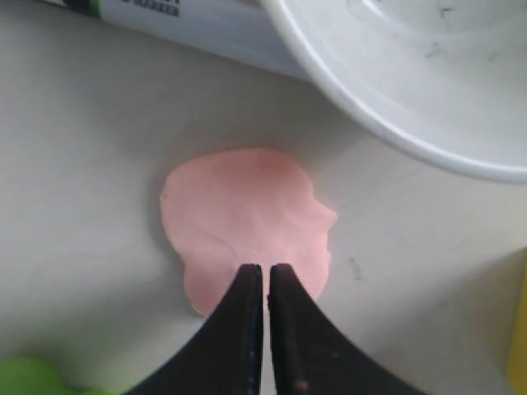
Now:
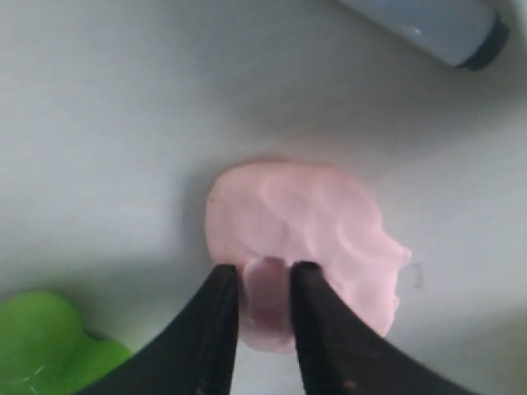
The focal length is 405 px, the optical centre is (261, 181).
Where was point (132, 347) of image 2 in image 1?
[114, 390]
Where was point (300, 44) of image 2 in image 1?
[190, 92]
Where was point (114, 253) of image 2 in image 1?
[77, 309]
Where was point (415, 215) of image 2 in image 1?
[335, 215]
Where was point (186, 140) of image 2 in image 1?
[114, 194]
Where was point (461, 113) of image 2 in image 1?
[346, 120]
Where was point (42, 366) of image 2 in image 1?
out of view
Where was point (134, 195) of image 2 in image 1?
[81, 253]
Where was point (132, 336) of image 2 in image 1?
[113, 383]
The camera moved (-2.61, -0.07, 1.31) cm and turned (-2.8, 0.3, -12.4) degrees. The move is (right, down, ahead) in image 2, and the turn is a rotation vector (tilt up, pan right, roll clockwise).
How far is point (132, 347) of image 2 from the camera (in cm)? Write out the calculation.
In image 1: (114, 390)
Lens distortion: small
With the camera's turn undone = (114, 390) rotated by (2.8, -0.3, 12.4) degrees = (76, 331)
Shift in x = 76 - 132 = -56 px
Pixels from centre = 76 - 261 = -185 px
Depth = (focal length × move right - pixels from centre × move ahead) / shift = (405 × (-2.61) - (-185) × 1.31) / (-56) = (-1057.05 - (-242.35)) / (-56) = -814.7 / (-56) = 14.5 cm
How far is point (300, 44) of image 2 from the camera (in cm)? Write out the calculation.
In image 1: (190, 92)
Lens distortion: small
With the camera's turn undone = (190, 92) rotated by (2.8, -0.3, 12.4) degrees = (210, 57)
Shift in x = 210 - 300 = -90 px
Pixels from centre = 210 - 261 = -51 px
Depth = (focal length × move right - pixels from centre × move ahead) / shift = (405 × (-2.61) - (-51) × 1.31) / (-90) = (-1057.05 - (-66.81)) / (-90) = -990.24 / (-90) = 11.0 cm
